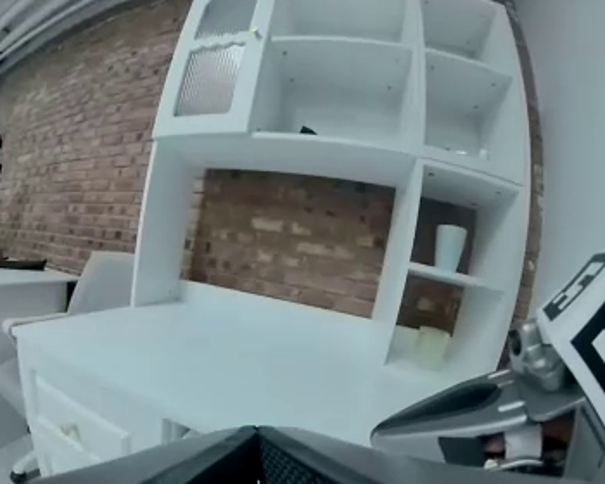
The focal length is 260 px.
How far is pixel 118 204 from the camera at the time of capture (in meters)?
1.091

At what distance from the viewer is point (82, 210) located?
112.7 cm

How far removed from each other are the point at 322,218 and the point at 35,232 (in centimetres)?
174.2

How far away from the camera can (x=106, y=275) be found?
98.3cm

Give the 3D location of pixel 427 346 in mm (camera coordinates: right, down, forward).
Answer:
(319, 245, 592)

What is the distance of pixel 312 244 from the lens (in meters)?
0.954

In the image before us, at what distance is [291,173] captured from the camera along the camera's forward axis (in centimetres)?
99.7

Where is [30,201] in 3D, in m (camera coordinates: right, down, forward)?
(-1.753, -0.389, 1.217)

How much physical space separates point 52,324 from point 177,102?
69.3 cm

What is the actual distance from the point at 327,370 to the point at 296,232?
0.564 m

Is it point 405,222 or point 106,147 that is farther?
point 106,147

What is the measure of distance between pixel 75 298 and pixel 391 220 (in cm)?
137.5

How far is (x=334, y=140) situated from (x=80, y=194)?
53.03 inches

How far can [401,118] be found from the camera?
2.710ft

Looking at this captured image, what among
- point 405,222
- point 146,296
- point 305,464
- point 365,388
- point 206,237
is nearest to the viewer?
point 305,464

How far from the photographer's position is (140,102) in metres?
1.143

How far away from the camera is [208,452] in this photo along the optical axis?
65 millimetres

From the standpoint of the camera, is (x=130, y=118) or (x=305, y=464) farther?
(x=130, y=118)

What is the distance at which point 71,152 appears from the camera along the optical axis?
3.898 feet

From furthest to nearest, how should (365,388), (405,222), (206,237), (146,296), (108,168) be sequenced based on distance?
(108,168), (206,237), (146,296), (405,222), (365,388)

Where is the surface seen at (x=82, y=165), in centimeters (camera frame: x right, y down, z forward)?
(-117.7, -49.5, 116.2)

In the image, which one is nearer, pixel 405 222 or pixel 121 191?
pixel 405 222

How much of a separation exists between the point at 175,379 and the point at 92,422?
16.3cm
